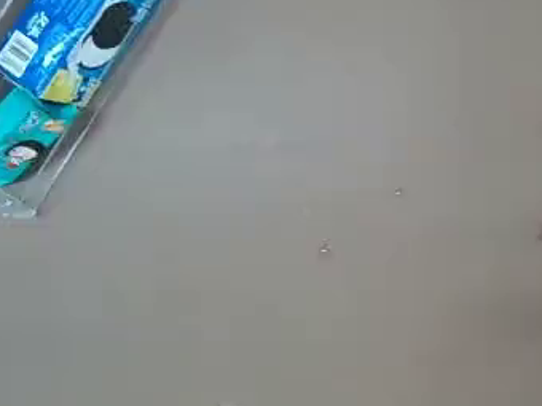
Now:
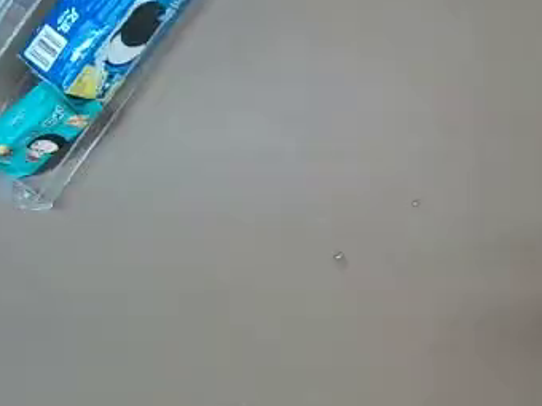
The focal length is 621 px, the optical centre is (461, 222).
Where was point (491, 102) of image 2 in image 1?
[470, 88]
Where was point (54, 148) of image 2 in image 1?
[33, 155]
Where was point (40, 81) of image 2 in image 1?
[14, 88]
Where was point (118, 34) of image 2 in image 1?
[90, 36]
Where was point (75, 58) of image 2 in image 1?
[47, 62]
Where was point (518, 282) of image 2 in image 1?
[505, 268]
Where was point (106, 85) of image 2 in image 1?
[81, 88]
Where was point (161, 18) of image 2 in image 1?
[133, 18]
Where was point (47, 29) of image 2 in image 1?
[17, 34]
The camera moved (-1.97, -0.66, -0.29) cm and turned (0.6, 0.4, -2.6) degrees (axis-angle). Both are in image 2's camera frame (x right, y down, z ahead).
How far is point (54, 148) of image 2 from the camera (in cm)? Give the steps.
Match in image 1: (33, 155)
Lens distortion: too large to triangulate
Depth ≈ 58.2 cm
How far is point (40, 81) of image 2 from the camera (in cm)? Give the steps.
Match in image 1: (14, 88)
Lens distortion: too large to triangulate
Depth ≈ 54.7 cm
